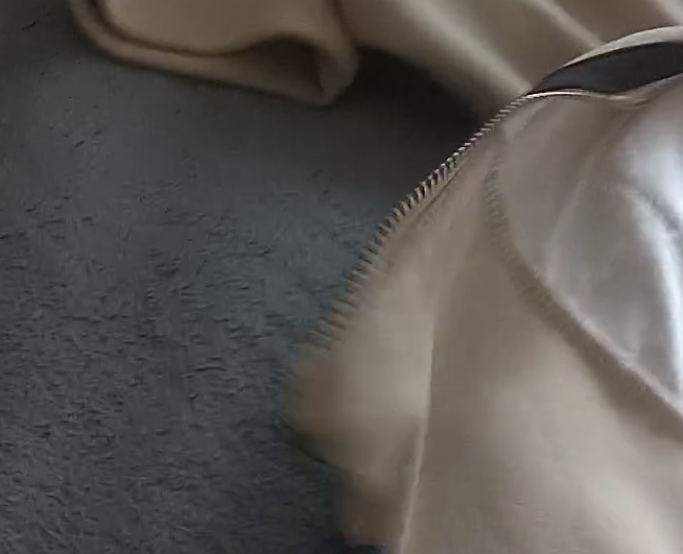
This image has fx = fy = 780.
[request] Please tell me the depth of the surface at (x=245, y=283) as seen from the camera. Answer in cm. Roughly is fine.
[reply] 18 centimeters
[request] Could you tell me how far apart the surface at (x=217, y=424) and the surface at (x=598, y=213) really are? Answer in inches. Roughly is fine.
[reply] 5 inches
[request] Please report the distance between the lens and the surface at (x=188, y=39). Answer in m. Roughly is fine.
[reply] 0.21 meters
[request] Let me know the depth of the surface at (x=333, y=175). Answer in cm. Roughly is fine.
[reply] 21 centimeters
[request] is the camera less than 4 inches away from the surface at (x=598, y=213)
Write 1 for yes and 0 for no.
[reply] 0
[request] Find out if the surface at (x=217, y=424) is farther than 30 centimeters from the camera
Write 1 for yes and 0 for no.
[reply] 0
